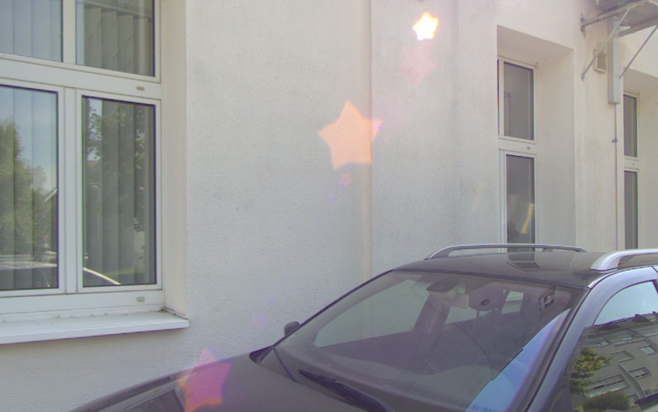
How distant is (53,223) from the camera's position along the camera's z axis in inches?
123

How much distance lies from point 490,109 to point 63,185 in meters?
3.86

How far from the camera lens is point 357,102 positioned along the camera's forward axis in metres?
3.98

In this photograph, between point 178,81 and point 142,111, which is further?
point 142,111

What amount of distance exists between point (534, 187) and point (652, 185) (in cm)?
203

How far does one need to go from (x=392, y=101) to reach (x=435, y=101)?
432mm

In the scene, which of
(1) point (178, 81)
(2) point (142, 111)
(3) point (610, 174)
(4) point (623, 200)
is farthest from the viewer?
(4) point (623, 200)

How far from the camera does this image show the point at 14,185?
349cm

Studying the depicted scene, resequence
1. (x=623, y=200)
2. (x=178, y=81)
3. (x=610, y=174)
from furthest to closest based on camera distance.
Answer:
(x=623, y=200)
(x=610, y=174)
(x=178, y=81)

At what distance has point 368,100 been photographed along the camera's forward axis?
396 centimetres

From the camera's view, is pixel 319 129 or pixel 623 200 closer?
pixel 319 129

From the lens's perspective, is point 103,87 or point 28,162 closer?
point 103,87

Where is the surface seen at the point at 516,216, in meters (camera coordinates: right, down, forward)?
(2.02, 0.12, 6.03)

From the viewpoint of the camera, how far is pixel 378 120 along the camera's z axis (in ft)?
13.0

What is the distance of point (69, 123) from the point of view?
325 centimetres

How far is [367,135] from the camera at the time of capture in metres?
3.91

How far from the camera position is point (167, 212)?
10.8 feet

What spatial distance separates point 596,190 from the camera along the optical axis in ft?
19.0

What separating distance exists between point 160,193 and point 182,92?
0.62m

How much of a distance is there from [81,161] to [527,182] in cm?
426

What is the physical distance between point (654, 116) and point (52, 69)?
659 centimetres

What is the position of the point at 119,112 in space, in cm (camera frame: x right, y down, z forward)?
(-150, -64, 390)

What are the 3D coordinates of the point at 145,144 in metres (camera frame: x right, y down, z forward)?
(-1.16, -0.37, 3.44)
